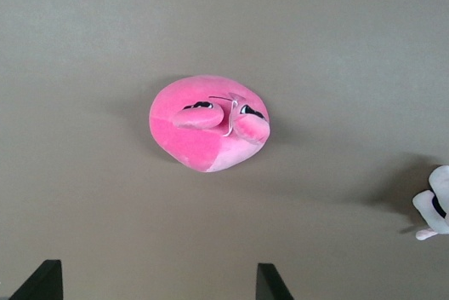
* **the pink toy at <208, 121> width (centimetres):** 17.2
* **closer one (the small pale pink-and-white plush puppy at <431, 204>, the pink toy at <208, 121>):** pink toy
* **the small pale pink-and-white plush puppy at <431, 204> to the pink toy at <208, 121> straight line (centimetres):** 46.5
